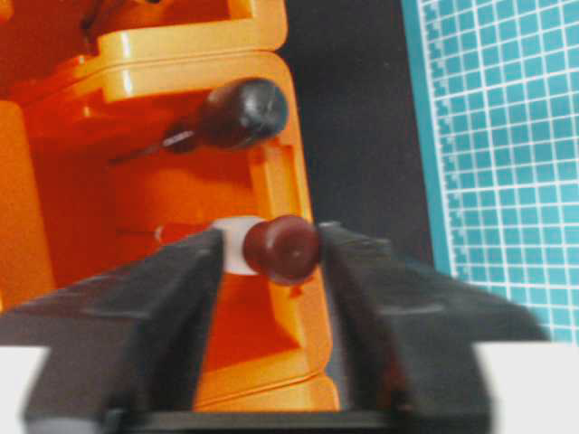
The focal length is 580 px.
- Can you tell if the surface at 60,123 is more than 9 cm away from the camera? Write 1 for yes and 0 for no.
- 1
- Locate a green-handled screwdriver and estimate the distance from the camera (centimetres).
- I can't answer that: there isn't a green-handled screwdriver in the photo.
